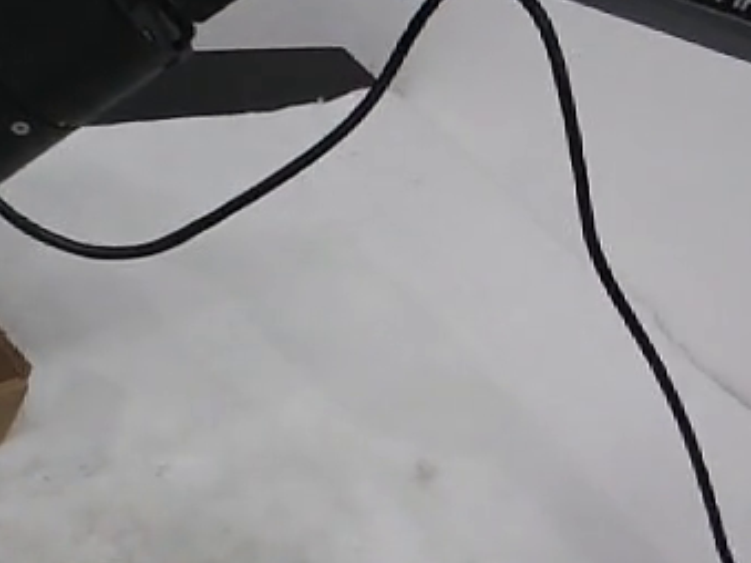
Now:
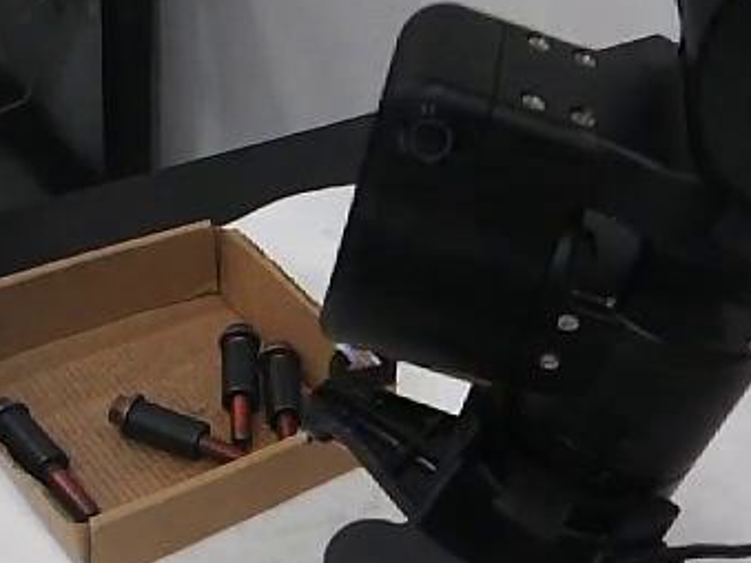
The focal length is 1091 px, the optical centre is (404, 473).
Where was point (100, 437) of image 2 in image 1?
out of view
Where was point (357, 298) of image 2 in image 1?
moved
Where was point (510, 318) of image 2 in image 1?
moved
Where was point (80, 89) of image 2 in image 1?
out of view
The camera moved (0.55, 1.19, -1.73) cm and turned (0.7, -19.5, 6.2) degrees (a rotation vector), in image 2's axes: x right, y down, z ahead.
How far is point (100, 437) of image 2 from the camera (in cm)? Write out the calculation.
Match in image 1: out of view, so can't triangulate
Depth by eye ≈ 50.0 cm
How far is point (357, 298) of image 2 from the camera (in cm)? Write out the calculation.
Match in image 1: it moved, so can't triangulate
Depth by eye ≈ 24.9 cm
